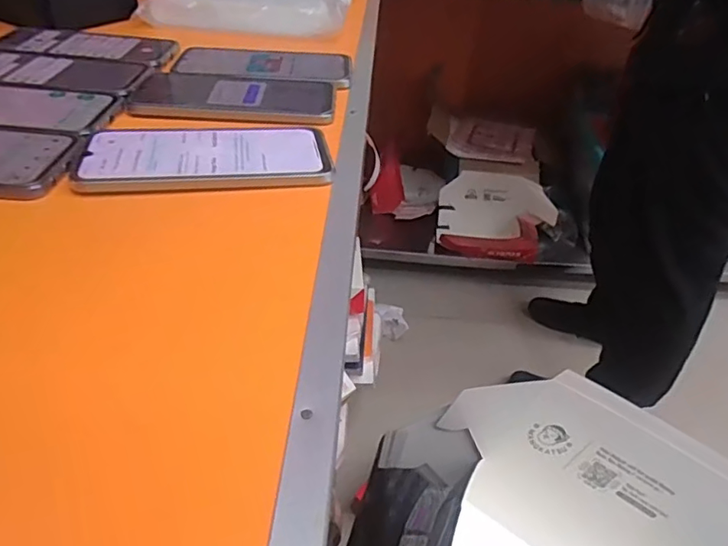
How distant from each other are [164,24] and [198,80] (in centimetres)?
19.4

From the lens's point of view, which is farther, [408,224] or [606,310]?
[408,224]

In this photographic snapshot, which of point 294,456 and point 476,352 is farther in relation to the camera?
point 476,352

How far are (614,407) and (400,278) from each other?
1.195 metres

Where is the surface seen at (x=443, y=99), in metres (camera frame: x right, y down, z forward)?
(0.283, -0.617, 1.992)

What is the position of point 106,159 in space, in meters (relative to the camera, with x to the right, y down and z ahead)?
(-0.173, -0.076, 0.376)

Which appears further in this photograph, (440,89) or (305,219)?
(440,89)

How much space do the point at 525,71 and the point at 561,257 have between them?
24.71 inches

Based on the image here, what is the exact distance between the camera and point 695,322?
39.08 inches

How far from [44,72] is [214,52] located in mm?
157

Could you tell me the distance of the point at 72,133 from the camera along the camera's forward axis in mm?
410

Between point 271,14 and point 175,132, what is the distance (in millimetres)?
315

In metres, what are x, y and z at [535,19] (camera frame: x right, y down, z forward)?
(0.529, -0.779, 1.716)

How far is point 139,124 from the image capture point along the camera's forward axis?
422mm

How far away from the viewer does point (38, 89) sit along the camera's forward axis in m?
0.463

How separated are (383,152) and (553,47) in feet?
2.077

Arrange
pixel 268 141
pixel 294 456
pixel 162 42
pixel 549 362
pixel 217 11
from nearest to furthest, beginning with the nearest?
pixel 294 456 → pixel 268 141 → pixel 162 42 → pixel 217 11 → pixel 549 362

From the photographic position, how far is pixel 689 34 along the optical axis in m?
0.770

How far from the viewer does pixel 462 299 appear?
165.2 centimetres

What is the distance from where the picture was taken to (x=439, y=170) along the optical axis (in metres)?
1.940

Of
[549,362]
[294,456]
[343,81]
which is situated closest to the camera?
[294,456]

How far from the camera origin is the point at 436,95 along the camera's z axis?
6.579 ft

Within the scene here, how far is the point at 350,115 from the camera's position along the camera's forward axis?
1.589ft
